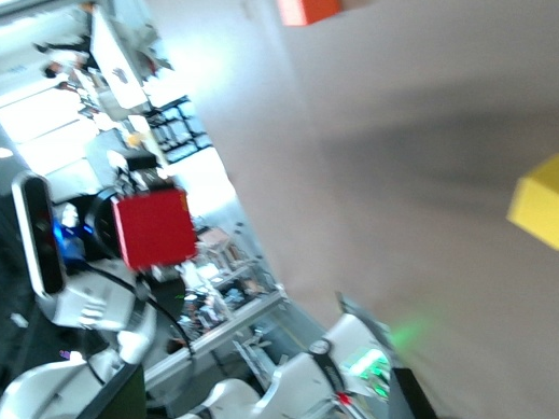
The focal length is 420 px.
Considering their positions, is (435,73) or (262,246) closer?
(435,73)

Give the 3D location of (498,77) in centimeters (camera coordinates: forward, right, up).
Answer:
(34.7, 18.5, 11.2)

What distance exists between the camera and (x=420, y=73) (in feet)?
1.393

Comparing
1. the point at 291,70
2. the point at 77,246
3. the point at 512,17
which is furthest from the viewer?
the point at 291,70

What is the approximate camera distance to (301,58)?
62.5 cm

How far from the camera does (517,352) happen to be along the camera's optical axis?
0.495m

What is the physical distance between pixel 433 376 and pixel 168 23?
41.99 inches

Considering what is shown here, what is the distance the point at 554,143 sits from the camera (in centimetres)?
32.9

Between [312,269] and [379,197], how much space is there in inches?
20.26

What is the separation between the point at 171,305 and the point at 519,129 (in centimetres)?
38.2

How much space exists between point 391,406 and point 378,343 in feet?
2.714

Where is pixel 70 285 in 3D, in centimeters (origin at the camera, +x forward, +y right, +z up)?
(40.3, -19.9, -7.3)

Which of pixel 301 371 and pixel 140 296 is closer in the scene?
pixel 140 296

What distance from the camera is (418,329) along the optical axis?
2.337ft

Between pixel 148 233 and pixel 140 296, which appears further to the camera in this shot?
pixel 140 296

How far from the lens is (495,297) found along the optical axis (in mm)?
483

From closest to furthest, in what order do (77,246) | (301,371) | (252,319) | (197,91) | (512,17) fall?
(512,17) < (77,246) < (301,371) < (197,91) < (252,319)

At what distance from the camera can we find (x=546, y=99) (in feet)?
1.044

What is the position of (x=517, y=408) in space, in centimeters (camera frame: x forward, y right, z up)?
(55.4, 33.4, -28.0)

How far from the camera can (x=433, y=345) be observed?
69.2cm

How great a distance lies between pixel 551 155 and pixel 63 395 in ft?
2.100

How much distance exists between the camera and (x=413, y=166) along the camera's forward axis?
508mm

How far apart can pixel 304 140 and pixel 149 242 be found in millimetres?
481
